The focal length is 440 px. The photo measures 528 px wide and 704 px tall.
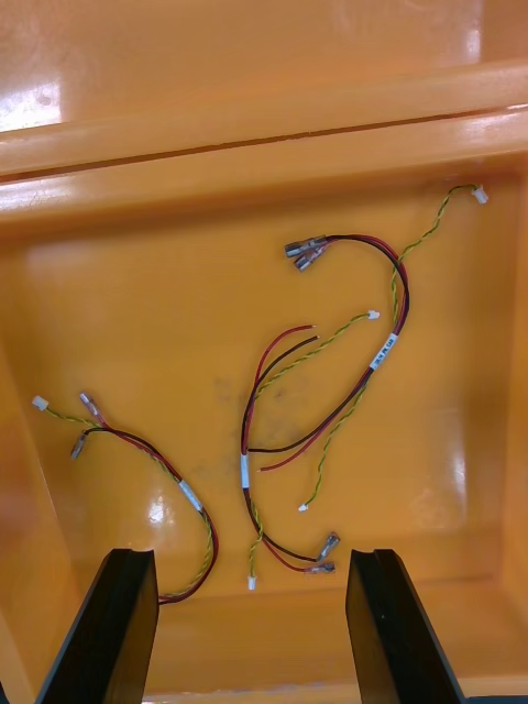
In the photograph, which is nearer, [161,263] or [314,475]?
[161,263]

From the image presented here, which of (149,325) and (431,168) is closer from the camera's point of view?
(431,168)

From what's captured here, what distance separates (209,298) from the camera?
0.806 feet

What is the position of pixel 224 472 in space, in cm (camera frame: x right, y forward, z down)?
(-1.9, 27.9, 7.8)

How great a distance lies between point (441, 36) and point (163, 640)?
38.9cm

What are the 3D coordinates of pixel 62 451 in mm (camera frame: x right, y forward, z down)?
(-123, 276, 64)

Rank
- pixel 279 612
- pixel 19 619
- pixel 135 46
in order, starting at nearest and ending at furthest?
1. pixel 135 46
2. pixel 19 619
3. pixel 279 612

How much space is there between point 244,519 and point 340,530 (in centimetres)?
6.5

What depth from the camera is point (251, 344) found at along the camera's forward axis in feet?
0.832

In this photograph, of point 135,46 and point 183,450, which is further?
point 183,450

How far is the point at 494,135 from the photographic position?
0.160 meters

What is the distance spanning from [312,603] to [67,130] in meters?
0.315

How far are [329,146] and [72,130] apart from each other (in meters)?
0.098

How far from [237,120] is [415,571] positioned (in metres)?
0.305

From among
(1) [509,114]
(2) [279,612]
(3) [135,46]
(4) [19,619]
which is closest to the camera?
(1) [509,114]

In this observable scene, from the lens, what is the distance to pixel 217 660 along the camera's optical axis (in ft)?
0.896

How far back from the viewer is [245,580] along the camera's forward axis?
0.306 meters

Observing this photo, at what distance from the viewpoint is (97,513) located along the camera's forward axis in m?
0.291

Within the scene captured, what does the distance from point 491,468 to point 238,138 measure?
0.250 metres

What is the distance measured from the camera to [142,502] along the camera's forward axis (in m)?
0.287

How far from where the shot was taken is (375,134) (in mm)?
161

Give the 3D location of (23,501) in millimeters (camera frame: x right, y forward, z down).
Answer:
(-142, 264, 92)

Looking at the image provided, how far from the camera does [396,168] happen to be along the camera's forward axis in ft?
0.546
